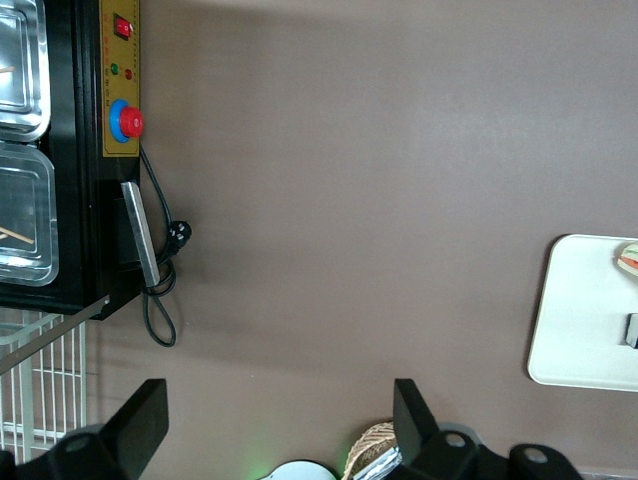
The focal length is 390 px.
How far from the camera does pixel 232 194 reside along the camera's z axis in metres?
0.61

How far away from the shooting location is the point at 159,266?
618 millimetres

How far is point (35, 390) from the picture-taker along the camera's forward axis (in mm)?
695

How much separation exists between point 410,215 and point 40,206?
1.647 feet

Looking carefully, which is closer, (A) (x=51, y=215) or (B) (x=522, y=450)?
(B) (x=522, y=450)

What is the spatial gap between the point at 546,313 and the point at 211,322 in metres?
0.55

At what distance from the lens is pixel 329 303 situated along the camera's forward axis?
63.1 centimetres

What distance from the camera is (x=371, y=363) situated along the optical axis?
0.65 m

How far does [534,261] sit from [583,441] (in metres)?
0.33

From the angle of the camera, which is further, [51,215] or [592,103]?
[592,103]

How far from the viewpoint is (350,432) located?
2.201ft

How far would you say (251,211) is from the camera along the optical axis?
0.61 meters

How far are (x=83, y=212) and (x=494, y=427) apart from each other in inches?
28.04

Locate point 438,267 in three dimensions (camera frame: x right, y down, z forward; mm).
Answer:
(189, 43, 607)

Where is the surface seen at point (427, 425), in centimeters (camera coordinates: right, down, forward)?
(3.0, 5.1, 10.4)

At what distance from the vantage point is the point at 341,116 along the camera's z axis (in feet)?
1.89

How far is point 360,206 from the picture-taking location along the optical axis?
1.959 feet

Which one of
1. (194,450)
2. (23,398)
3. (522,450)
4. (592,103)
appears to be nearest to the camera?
(522,450)

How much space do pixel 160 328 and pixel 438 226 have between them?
494 mm

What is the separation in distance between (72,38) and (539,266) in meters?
0.70

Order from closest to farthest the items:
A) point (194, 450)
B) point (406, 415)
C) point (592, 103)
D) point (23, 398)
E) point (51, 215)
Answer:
point (406, 415)
point (51, 215)
point (592, 103)
point (23, 398)
point (194, 450)

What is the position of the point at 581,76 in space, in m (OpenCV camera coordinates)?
(0.371, -0.230, 0.544)

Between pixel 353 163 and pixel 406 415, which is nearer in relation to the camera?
pixel 406 415
